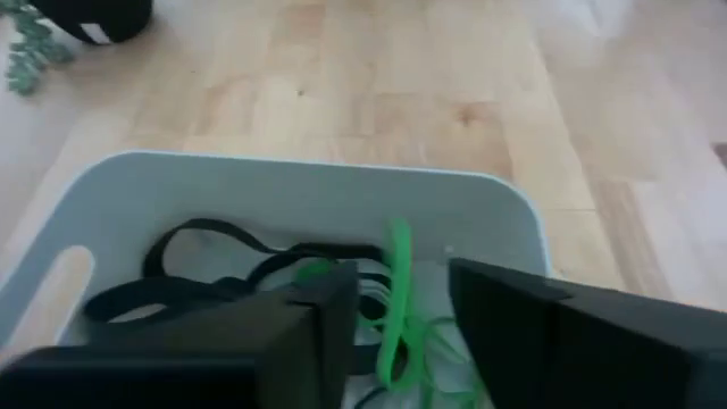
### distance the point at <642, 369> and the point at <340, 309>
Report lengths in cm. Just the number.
5.2

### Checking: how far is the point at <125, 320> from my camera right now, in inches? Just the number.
6.5

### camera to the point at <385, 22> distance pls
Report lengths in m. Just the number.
0.337

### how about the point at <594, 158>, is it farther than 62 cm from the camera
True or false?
false

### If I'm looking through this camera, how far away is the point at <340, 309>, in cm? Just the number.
7.8

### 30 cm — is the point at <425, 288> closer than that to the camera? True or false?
true

